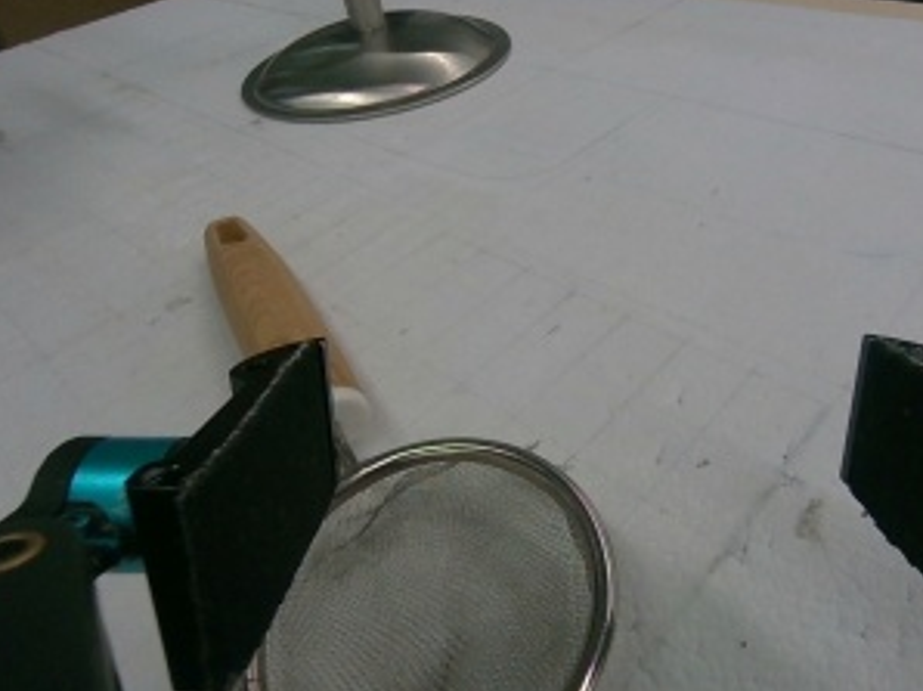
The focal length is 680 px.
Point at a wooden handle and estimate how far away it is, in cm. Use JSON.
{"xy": [271, 311], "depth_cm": 18.1}
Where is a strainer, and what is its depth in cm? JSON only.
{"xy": [444, 615], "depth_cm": 13.5}
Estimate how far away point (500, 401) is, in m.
0.18
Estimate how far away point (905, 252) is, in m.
0.20
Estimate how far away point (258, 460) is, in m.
0.08
